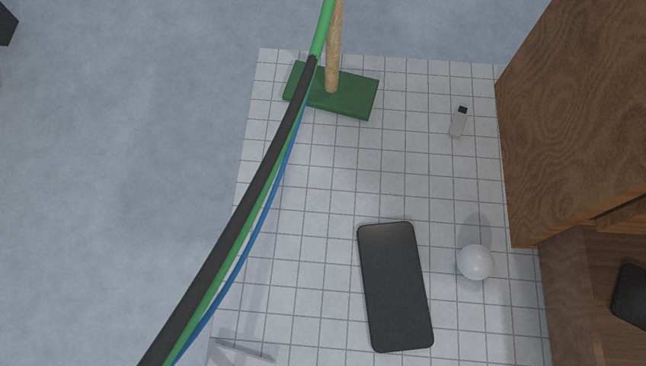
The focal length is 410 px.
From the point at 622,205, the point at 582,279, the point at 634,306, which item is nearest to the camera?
the point at 622,205

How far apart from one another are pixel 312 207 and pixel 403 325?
0.186 metres

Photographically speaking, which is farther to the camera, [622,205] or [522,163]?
[522,163]

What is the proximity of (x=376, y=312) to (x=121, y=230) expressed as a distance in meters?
1.205

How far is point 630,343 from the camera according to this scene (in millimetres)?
471

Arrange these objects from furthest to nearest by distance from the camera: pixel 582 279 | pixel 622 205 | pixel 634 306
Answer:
pixel 634 306
pixel 582 279
pixel 622 205

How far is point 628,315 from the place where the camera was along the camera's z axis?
0.474 metres

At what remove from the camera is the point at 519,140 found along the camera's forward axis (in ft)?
1.715

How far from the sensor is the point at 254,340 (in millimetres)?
488

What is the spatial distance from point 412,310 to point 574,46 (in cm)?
33.5

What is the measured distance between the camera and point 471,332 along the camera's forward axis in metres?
0.492

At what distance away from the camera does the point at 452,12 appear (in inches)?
70.04

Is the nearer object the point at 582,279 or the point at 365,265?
the point at 582,279

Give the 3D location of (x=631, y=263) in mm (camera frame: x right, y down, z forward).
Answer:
(379, 99, 504)

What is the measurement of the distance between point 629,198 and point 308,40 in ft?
5.047

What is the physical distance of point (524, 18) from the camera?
1769mm

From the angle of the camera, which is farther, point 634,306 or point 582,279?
point 634,306

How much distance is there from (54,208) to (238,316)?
127.8 centimetres

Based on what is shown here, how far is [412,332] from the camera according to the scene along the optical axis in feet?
1.589

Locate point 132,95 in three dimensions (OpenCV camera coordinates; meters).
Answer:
(-0.753, -0.344, 1.621)

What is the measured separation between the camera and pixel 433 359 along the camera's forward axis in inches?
18.96

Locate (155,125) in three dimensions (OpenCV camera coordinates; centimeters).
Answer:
(-64.3, -22.0, 157.4)

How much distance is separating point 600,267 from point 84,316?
141.7cm
